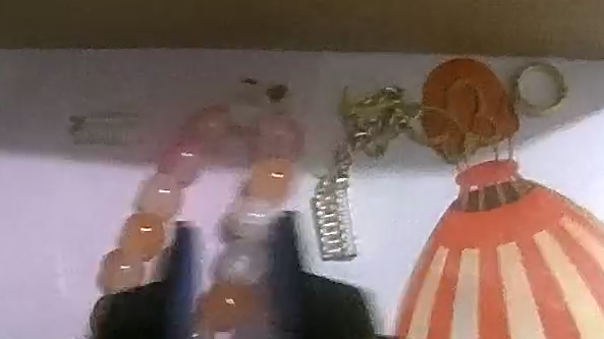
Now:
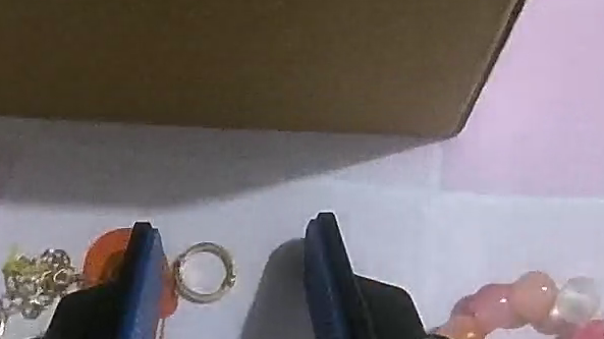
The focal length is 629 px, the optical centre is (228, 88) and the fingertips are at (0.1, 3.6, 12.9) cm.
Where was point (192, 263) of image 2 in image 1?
[524, 82]
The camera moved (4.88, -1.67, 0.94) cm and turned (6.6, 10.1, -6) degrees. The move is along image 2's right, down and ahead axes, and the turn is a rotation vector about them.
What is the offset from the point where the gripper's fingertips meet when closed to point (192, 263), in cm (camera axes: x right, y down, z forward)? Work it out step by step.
Match in image 1: (524, 82)
Lens distortion: too large to triangulate
Depth ≈ 12.9 cm
Right of the camera = (x − centre x) × depth / focal length = (192 − 228) × 12.9 / 629 = -0.7 cm
Down from the camera = (y − centre y) × depth / focal length = (263 − 88) × 12.9 / 629 = 3.6 cm
Offset = (right, down, depth) − fingertips = (-0.7, 3.6, 12.9) − (0.1, 3.6, 12.9) = (-0.8, 0.0, 0.0) cm
Is that point where the fingertips would close? yes
